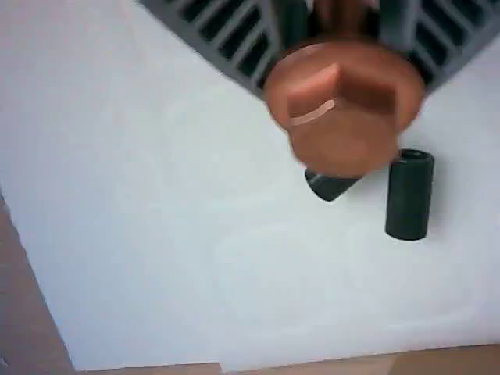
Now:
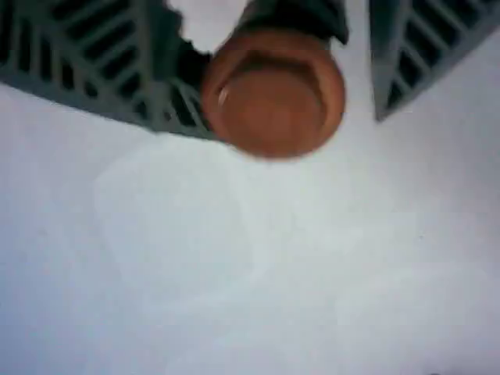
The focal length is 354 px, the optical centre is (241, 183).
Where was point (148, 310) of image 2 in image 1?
out of view
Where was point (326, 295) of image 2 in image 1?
out of view
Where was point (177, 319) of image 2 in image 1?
out of view
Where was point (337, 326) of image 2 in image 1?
out of view
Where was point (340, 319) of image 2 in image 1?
out of view
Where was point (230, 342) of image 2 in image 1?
out of view
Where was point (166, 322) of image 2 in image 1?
out of view
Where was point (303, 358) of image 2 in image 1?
out of view
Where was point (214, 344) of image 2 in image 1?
out of view
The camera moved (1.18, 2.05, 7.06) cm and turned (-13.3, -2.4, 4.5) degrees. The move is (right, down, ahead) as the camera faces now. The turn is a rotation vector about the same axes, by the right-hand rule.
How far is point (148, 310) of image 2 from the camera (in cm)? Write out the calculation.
Match in image 1: out of view, so can't triangulate
Estimated depth ≈ 20.5 cm
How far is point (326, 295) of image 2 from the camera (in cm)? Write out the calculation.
Match in image 1: out of view, so can't triangulate
Estimated depth ≈ 23.3 cm
